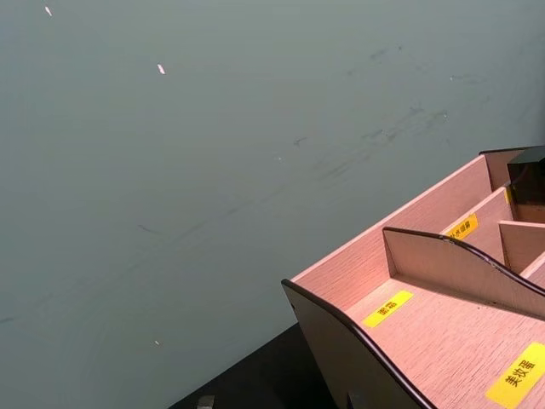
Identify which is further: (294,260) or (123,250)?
(294,260)

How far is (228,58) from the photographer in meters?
0.383

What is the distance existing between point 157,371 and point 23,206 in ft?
0.788

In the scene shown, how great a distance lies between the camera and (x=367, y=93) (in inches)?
17.66

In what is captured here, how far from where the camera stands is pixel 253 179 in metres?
0.411

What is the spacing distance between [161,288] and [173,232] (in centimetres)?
6.8

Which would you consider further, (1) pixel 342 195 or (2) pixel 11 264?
(1) pixel 342 195

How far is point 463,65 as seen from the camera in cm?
49.6

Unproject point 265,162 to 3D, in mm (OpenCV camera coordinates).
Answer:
(-11, -46, 413)

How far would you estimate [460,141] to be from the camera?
51.1 cm

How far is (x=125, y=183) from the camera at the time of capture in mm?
364

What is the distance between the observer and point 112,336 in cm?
38.0

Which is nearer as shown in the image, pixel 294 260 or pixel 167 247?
pixel 167 247

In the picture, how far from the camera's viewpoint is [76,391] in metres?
0.374

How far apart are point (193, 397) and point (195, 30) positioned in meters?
0.426

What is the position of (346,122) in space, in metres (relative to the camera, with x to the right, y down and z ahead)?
(0.095, -0.102, 0.443)

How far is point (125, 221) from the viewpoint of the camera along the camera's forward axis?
0.369 metres

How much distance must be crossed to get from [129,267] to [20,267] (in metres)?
0.104

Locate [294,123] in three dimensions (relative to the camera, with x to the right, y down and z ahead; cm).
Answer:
(2.5, -9.4, 41.9)

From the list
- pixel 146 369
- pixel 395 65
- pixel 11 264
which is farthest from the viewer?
pixel 395 65

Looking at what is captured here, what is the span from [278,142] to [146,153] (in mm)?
154

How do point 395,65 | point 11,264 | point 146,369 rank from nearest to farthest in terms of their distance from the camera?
point 11,264 → point 146,369 → point 395,65

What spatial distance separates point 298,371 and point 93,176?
307 mm
